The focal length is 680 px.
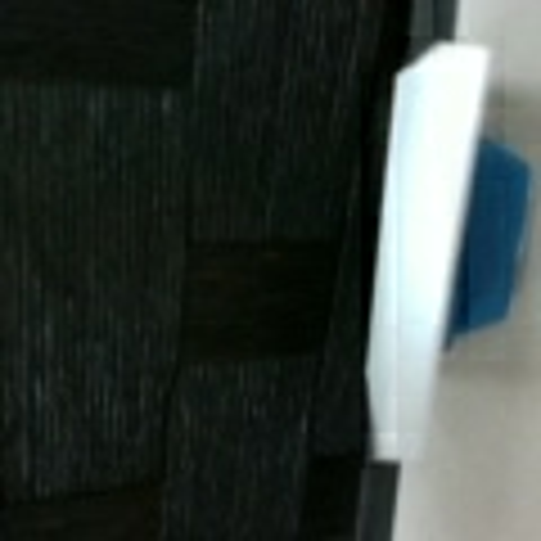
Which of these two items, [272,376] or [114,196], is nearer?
[114,196]

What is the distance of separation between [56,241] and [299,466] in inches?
3.35

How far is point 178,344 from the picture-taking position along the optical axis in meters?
0.149

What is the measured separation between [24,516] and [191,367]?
0.164ft

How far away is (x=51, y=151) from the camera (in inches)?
4.87

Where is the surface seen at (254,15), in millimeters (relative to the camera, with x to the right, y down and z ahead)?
(-7, -51, 127)

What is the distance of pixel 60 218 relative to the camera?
0.129 metres

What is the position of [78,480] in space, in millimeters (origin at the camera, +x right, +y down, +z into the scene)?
(-48, 42, 155)

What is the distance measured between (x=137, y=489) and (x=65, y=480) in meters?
0.017

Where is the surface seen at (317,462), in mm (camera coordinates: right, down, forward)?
(6, 44, 177)

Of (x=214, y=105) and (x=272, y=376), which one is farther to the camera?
(x=272, y=376)

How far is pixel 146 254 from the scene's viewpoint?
0.450ft

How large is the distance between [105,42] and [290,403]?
9.0cm

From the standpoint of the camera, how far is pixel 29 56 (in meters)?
0.117

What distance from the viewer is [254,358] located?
15.7 cm

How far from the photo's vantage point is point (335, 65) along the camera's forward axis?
136 mm

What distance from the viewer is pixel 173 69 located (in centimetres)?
12.5

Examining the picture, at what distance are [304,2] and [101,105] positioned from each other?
4.2 centimetres

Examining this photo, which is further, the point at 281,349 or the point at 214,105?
the point at 281,349

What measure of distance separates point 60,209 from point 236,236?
3.5cm

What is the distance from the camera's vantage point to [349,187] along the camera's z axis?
148 millimetres
